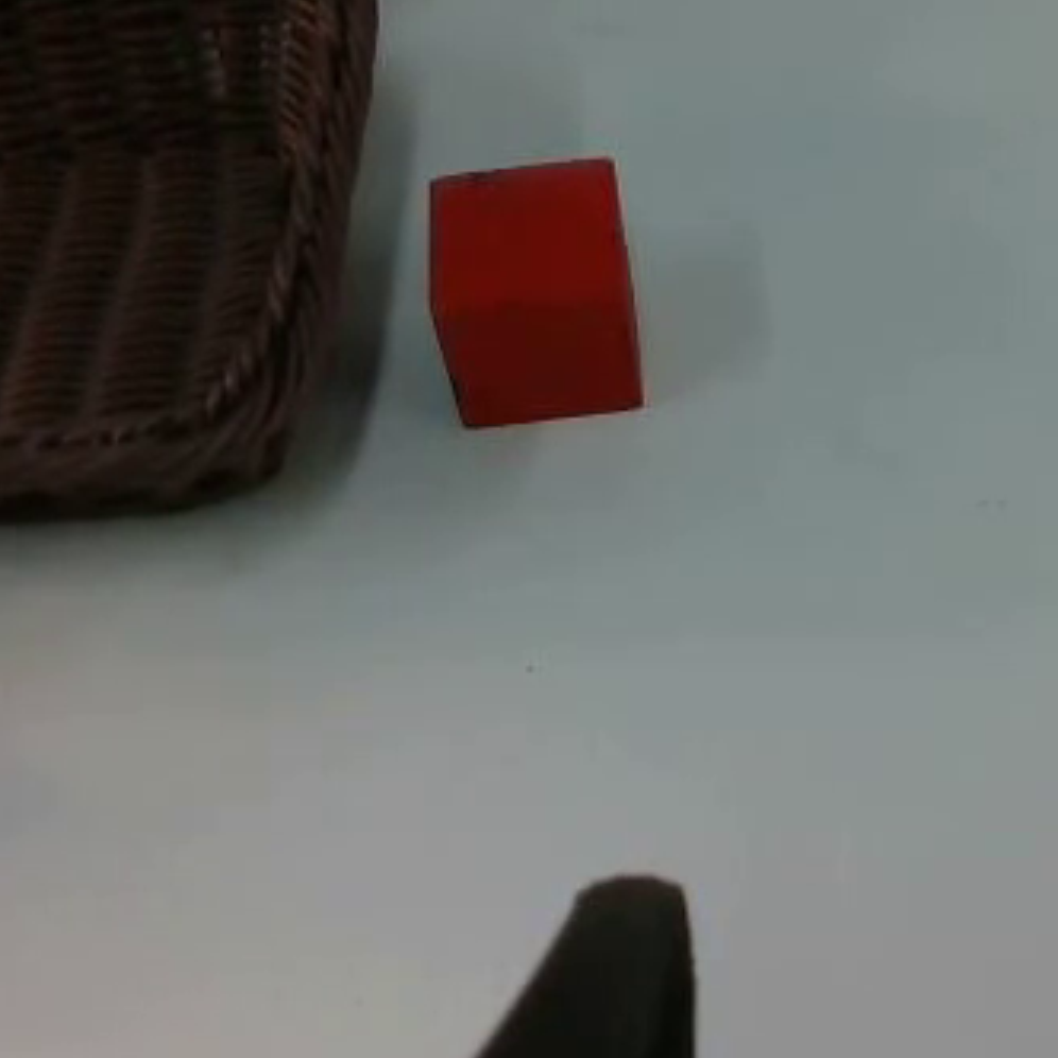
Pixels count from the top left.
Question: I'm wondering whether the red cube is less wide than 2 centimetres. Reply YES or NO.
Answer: NO.

